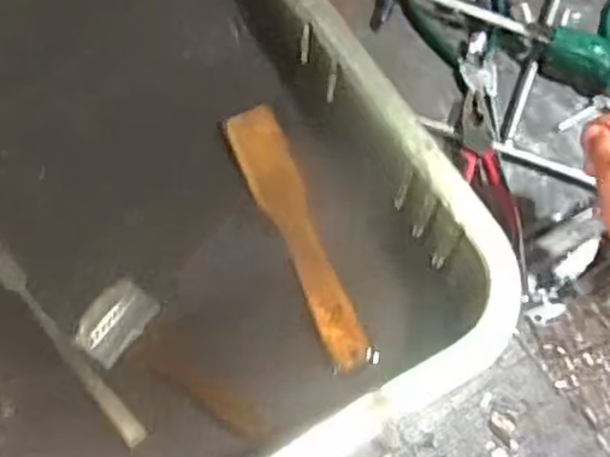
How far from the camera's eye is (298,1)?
585 millimetres

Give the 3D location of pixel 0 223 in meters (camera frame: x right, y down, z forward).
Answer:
(-0.263, -0.005, 0.674)

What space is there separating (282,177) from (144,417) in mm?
198

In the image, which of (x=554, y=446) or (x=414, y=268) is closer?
(x=414, y=268)

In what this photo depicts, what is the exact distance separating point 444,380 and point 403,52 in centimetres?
32.1

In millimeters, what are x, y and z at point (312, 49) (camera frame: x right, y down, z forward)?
(6, -138, 604)

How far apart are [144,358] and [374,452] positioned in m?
0.92

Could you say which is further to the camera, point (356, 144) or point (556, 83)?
point (556, 83)

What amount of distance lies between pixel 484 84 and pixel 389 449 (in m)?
0.91

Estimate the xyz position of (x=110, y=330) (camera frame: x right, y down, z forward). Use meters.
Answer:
(-0.135, 0.071, 0.543)

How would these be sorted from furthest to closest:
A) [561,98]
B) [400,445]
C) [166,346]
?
[400,445] → [561,98] → [166,346]

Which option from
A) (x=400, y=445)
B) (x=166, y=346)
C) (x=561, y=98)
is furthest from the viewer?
(x=400, y=445)

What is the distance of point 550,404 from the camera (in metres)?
1.45

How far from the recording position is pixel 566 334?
4.894ft

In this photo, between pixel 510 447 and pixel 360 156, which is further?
pixel 510 447

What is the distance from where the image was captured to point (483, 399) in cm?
145.2

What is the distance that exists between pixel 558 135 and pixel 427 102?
112 millimetres

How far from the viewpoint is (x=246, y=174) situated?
1.909 feet

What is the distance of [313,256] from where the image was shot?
0.56 meters

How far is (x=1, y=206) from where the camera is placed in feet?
2.22

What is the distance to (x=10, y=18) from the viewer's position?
0.66m

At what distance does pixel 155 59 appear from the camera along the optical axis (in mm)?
707

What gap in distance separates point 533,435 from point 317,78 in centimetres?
103.4
